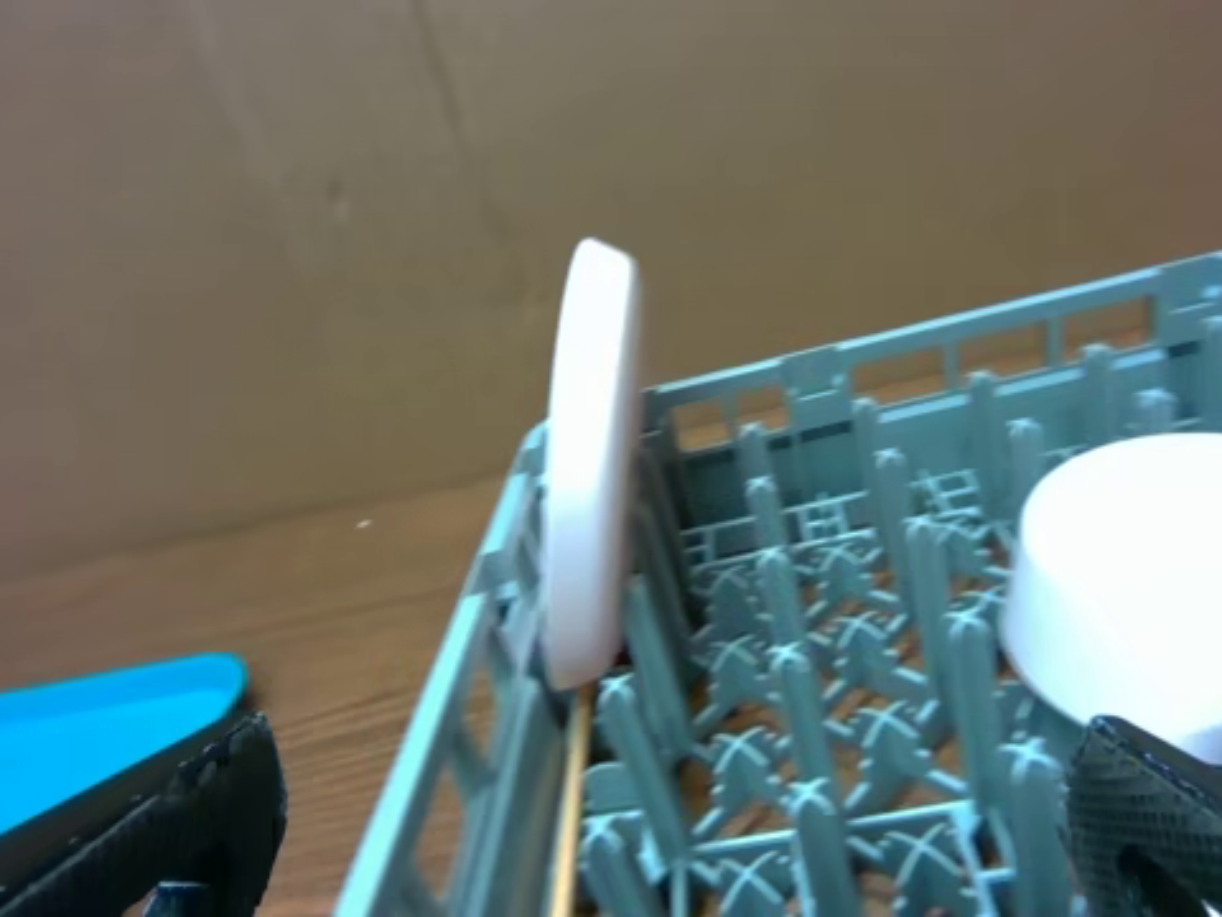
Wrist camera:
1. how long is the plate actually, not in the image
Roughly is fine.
162 millimetres
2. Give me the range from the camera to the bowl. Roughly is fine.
221 millimetres
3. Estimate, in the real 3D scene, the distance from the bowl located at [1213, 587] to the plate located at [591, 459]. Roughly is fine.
179 millimetres
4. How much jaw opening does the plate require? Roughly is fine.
28 millimetres
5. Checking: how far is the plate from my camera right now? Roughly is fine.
261 millimetres
